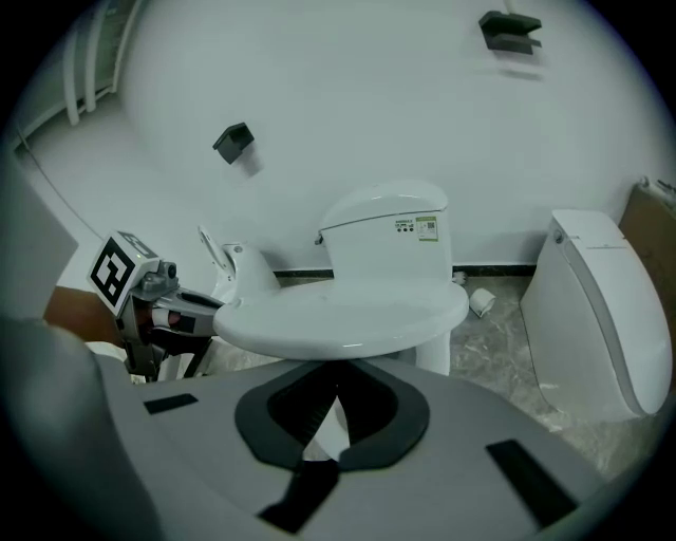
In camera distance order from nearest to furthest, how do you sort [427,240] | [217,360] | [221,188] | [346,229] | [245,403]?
[245,403], [427,240], [346,229], [221,188], [217,360]

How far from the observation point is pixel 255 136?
554mm

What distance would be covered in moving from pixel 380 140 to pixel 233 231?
4.231 feet

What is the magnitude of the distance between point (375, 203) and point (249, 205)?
0.899 meters

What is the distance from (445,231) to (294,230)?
861mm

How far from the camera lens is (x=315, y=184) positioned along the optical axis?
689 mm

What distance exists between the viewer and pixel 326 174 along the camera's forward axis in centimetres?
63.4

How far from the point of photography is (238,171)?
730 mm

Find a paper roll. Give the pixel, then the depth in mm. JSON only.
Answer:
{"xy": [481, 301], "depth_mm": 584}

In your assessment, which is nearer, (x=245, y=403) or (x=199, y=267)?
(x=245, y=403)

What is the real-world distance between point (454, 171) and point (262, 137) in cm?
81.6

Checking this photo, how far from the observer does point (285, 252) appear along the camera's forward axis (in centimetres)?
119.4

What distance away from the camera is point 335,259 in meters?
0.537

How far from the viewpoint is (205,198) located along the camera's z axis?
97.3cm

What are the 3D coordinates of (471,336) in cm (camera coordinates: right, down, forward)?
(62.6, 29.1, 59.0)

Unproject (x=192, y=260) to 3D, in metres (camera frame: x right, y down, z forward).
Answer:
(-1.380, -0.133, 1.206)

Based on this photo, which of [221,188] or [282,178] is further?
[221,188]

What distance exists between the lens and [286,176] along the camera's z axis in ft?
2.278
